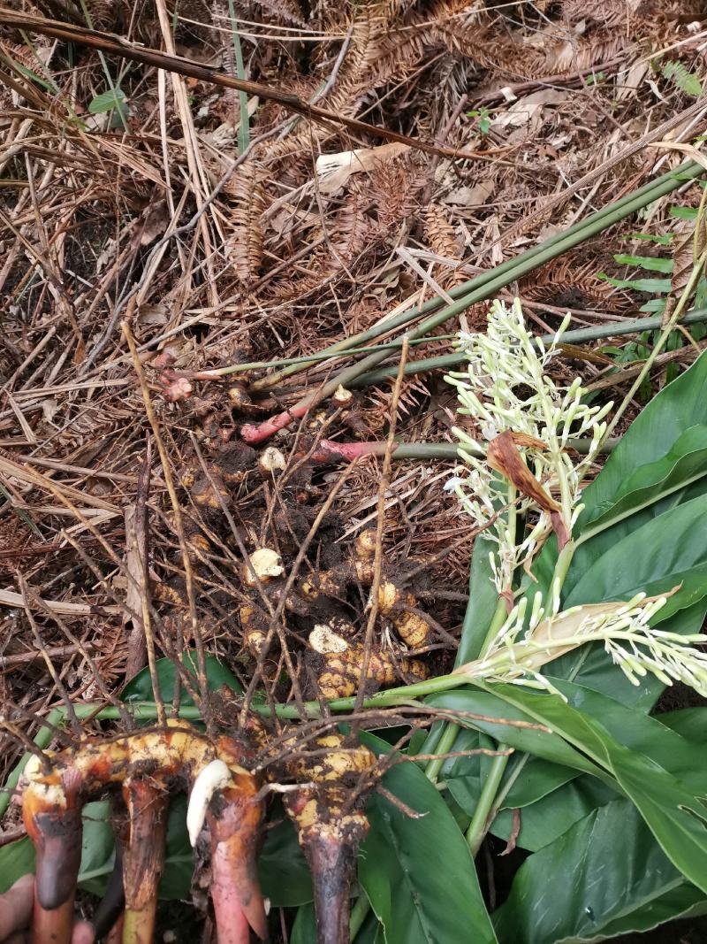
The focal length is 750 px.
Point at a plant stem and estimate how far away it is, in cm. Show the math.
Position in the image: (486, 802)
Edges: (471, 854), (505, 745)
Size in pixels = √((505 - 471)² + (854 - 745)²) = 114 px
True size ≈ 7.2 cm
Depth = focal length × true size / size in pixels = 750 × 7.2 / 114 = 47.4 cm
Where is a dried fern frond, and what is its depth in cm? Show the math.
Position in the image: (246, 222)
Edges: (245, 284), (248, 161)
Size in pixels = √((248 - 245)² + (284 - 161)²) = 123 px
True size ≈ 11.7 cm
Depth = focal length × true size / size in pixels = 750 × 11.7 / 123 = 71.3 cm
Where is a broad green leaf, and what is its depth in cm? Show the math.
Position in the image: (478, 602)
Edges: (469, 661), (486, 537)
Size in pixels = √((486 - 469)² + (661 - 537)²) = 125 px
True size ≈ 8.9 cm
Depth = focal length × true size / size in pixels = 750 × 8.9 / 125 = 53.4 cm
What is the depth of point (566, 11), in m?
0.786
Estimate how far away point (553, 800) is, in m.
0.480
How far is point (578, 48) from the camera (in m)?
0.771
